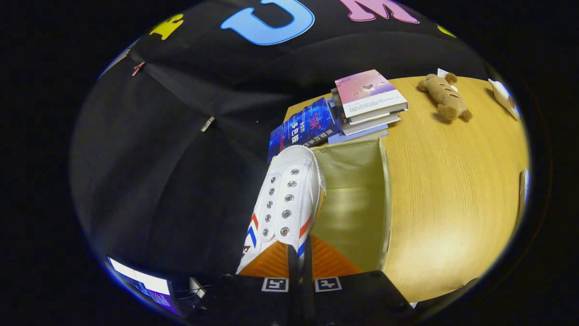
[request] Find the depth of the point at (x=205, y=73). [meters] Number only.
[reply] 0.620
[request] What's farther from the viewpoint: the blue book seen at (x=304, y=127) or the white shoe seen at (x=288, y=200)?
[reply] blue book
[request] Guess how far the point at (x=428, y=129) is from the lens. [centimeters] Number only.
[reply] 28.6
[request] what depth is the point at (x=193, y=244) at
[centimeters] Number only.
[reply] 57.9
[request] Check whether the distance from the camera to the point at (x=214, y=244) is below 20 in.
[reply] no
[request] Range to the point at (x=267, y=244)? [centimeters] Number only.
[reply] 11.9
